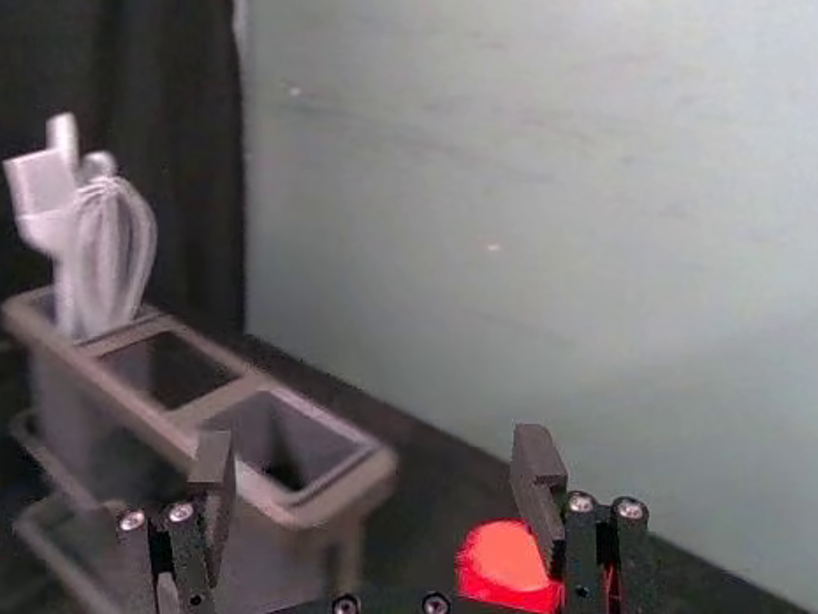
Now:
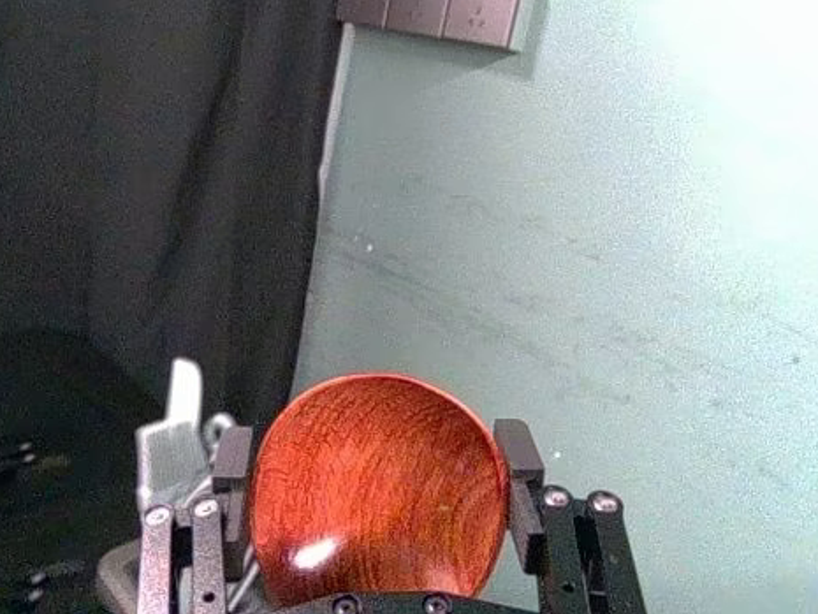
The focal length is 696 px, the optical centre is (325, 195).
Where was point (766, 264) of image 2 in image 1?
[654, 14]
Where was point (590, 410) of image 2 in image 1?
[516, 197]
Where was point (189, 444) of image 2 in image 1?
[63, 173]
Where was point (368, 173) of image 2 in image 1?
[283, 17]
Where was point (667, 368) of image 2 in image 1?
[579, 138]
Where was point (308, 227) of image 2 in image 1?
[234, 82]
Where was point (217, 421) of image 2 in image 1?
[91, 160]
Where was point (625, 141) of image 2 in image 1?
out of view
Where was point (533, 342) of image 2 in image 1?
[457, 144]
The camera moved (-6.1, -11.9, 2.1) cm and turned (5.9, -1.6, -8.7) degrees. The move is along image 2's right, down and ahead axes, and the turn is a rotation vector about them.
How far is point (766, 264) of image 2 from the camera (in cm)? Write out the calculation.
In image 1: (654, 14)
Lens distortion: small
Corrected for the turn = (654, 14) rotated by (-5.9, 1.6, 8.7) degrees = (690, 139)
Shift in y = 139 - 264 = -125 px
Pixels from centre = 139 - 195 = -56 px
Depth = (focal length * move down - pixels from centre * move ahead) / shift = (696 * (-11.9) - (-56) * 2.1) / (-125) = (-8282.4 - (-117.6)) / (-125) = -8164.8 / (-125) = 65.3 cm
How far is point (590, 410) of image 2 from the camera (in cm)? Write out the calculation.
In image 1: (516, 197)
Lens distortion: small
Corrected for the turn = (516, 197) rotated by (-5.9, 1.6, 8.7) degrees = (531, 300)
Shift in y = 300 - 410 = -110 px
Pixels from centre = 300 - 195 = 105 px
Depth = (focal length * move down - pixels from centre * move ahead) / shift = (696 * (-11.9) - 105 * 2.1) / (-110) = (-8282.4 - 220.5) / (-110) = -8502.9 / (-110) = 77.3 cm
